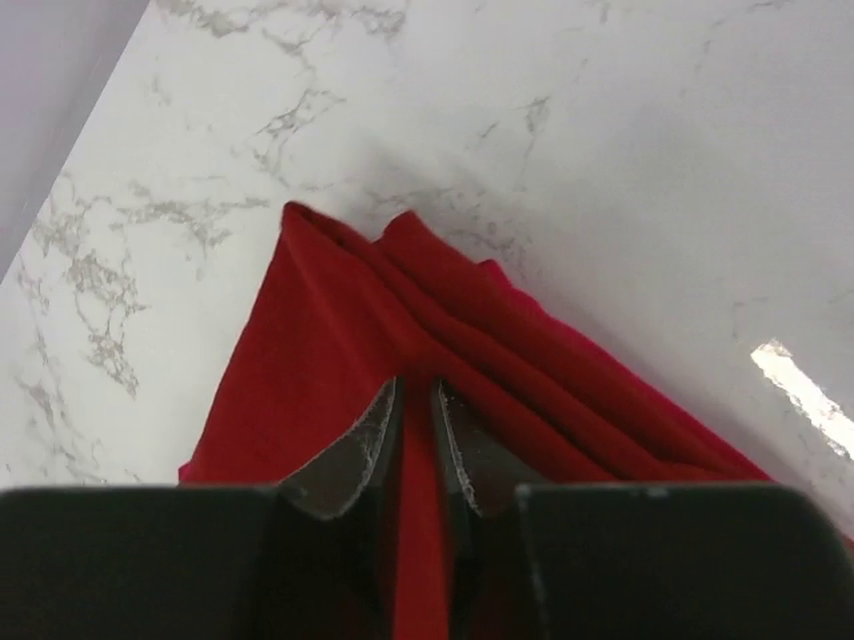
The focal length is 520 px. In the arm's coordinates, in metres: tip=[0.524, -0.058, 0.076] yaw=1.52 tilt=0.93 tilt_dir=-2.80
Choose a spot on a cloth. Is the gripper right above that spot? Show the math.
Cloth: at (354, 312)
Spot straight below the gripper: (418, 393)
Gap right in the image ≈ -0.024 m
Gap up in the image ≈ 0.023 m
Image right, in the arm's axes = (cos(yaw), sin(yaw)) = (cos(1.52), sin(1.52)) = (0.051, 0.999)
Image up, in the arm's axes = (-sin(yaw), cos(yaw)) = (-0.999, 0.051)
Move = gap right · image right + gap up · image up = -0.024 · (0.051, 0.999) + 0.023 · (-0.999, 0.051) = (-0.024, -0.023) m
Goal = tip + move = (0.524, -0.058) + (-0.024, -0.023) = (0.500, -0.081) m
Distance to move = √((-0.024)² + (-0.023)²) = 0.033 m
Lined up (within 0.02 m)? 0.033 ≥ 0.02, so no
